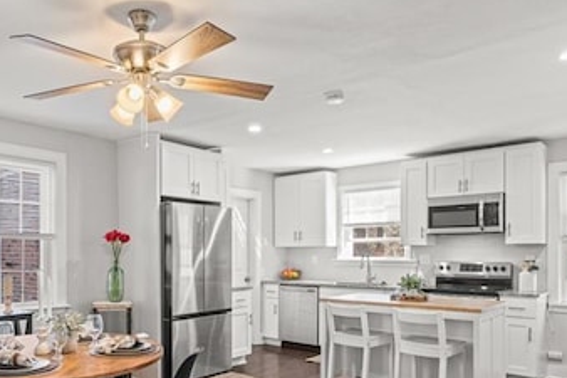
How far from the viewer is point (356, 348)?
4.77 metres

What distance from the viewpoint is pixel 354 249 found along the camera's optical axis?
7.55 meters

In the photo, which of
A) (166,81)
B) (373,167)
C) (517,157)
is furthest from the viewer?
(373,167)

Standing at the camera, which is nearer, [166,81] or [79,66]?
[166,81]

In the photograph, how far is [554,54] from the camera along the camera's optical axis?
3.68 metres

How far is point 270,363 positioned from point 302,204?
245cm

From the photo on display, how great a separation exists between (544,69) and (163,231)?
3322 millimetres

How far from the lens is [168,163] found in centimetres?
523

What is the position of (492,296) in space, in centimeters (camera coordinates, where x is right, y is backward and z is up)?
(213, -577, -116)

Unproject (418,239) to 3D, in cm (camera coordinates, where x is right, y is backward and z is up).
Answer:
(158, -661, -65)

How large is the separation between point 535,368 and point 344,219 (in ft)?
9.93

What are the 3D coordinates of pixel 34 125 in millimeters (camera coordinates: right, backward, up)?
(-2352, -4594, 612)

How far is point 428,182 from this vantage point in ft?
21.5

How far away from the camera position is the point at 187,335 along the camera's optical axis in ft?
16.7

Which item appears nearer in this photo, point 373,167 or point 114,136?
point 114,136

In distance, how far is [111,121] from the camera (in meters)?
4.66

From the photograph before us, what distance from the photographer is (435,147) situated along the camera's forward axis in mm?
6348

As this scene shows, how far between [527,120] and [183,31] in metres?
3.65

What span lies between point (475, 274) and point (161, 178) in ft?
12.3

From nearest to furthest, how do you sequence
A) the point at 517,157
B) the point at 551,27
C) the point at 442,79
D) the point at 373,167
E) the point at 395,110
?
the point at 551,27, the point at 442,79, the point at 395,110, the point at 517,157, the point at 373,167

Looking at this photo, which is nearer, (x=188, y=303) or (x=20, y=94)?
(x=20, y=94)

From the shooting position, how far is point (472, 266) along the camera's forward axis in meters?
6.36

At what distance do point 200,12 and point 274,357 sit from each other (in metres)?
4.91
